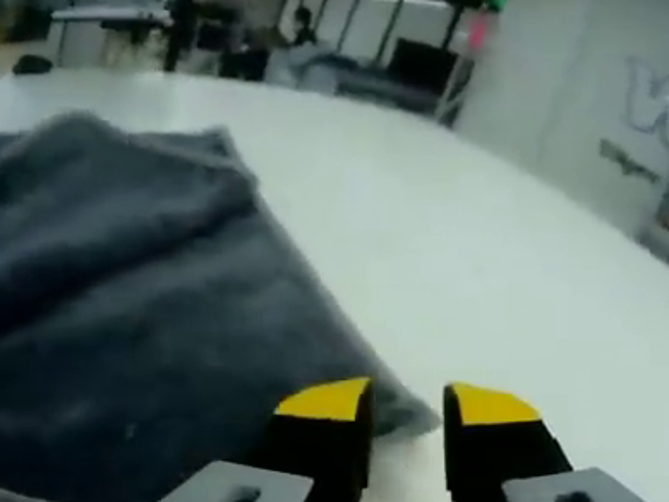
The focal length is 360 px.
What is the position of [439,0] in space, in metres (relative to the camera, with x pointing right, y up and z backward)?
(1.144, 2.967, -3.440)

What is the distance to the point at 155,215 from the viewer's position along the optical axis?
0.21 meters

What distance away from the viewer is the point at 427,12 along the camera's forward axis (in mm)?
3615

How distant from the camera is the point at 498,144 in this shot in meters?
2.47

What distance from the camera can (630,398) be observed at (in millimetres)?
190

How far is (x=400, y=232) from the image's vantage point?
32.8 cm

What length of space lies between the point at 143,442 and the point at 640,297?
1.752 ft

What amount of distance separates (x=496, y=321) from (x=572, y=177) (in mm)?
2504

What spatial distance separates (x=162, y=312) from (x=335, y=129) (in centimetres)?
50.7

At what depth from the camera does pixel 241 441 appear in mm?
126

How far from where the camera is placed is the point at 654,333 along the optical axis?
284 millimetres

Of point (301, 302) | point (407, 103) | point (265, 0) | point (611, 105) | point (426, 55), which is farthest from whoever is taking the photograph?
point (265, 0)

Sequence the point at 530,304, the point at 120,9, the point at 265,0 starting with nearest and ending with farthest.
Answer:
the point at 530,304
the point at 120,9
the point at 265,0

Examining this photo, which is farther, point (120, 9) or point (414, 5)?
point (414, 5)

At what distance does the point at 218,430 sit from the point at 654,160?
2664mm

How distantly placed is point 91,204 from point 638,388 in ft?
1.38

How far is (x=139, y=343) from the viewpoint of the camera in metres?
0.15

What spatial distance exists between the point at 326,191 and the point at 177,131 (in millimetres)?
203

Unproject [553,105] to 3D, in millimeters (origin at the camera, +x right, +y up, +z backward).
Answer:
(1523, 1027, -2087)

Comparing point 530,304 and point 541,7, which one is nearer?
point 530,304

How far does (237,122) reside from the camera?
19.10 inches

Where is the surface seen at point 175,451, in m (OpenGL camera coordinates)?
(-0.063, -0.076, -0.113)

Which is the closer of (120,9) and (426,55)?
(120,9)
